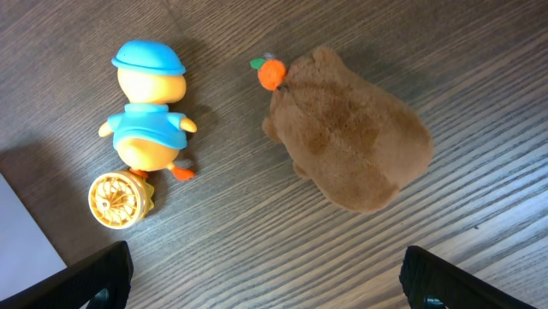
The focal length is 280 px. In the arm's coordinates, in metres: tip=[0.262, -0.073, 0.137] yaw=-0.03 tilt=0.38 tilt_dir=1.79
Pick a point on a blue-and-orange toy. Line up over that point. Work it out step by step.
Blue-and-orange toy: pixel (147, 128)
Spot straight below the gripper: (288, 183)
Offset right in the picture ≈ -0.105 m
Offset up in the picture ≈ 0.047 m
Picture right, in the arm's axes = (cos(yaw), sin(yaw)) = (cos(-0.03), sin(-0.03)) = (1.000, -0.030)
Picture up, in the arm's axes = (-sin(yaw), cos(yaw)) = (0.030, 1.000)
Move = offset right × picture right + offset up × picture up = -0.105 × (1.000, -0.030) + 0.047 × (0.030, 1.000) = (-0.104, 0.050) m
Target = tip + move = (0.262, -0.073) + (-0.104, 0.050) = (0.158, -0.023) m
Distance to move = √((-0.104)² + 0.050²) = 0.115 m
Lined up before moving (within 0.02 m)? 0.115 ≥ 0.02, so no
